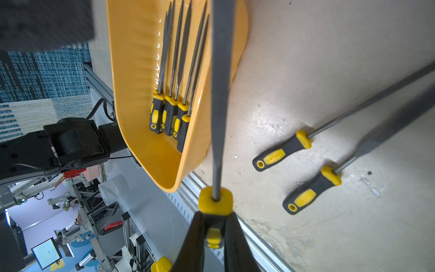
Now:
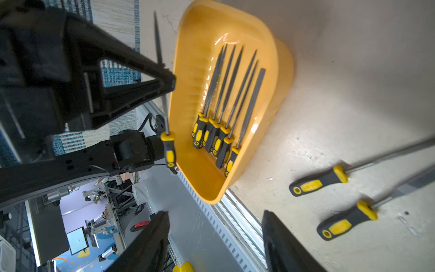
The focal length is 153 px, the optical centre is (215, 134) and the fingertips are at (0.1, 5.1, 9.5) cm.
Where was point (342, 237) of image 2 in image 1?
[308, 208]
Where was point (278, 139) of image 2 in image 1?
[239, 110]
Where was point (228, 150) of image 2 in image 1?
[187, 129]
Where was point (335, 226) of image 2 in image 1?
[300, 198]
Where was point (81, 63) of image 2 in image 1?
out of view
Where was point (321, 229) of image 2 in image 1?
[286, 203]
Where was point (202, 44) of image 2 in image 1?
[145, 2]
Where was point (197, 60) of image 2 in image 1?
[140, 20]
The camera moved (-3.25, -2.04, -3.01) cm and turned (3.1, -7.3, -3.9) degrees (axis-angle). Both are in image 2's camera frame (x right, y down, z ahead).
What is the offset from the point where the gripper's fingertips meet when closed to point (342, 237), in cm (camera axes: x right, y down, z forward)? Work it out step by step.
Match in image 1: (308, 208)
Lens distortion: small
Without the rotation = (308, 208) rotated by (-3.1, 7.3, 3.9) degrees = (334, 234)
Parallax in x = 334 - 342 = -8 px, too small to triangulate
Depth ≈ 17.1 cm
Right of the camera ≈ 14.3 cm
Down from the camera ≈ 10.7 cm
From the fingertips = (right, down, depth) - fingertips = (14.3, 10.7, 17.1) - (0.1, 5.1, 9.5) = (14.2, 5.6, 7.6) cm
Is that point where the fingertips would close? no
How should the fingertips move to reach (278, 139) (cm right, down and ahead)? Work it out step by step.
Match in image 1: (239, 110)
Lens distortion: small, but non-square pixels can throw off triangulation
Depth ≈ 20.4 cm
Right of the camera = (x - centre x) * depth / focal length = (278 - 215) * 20.4 / 153 = 8.4 cm
Down from the camera = (y - centre y) * depth / focal length = (139 - 134) * 20.4 / 153 = 0.7 cm
From the fingertips = (right, down, depth) - fingertips = (8.4, 0.7, 20.4) - (0.1, 5.1, 9.5) = (8.3, -4.4, 10.9) cm
Is that point where the fingertips would close? no
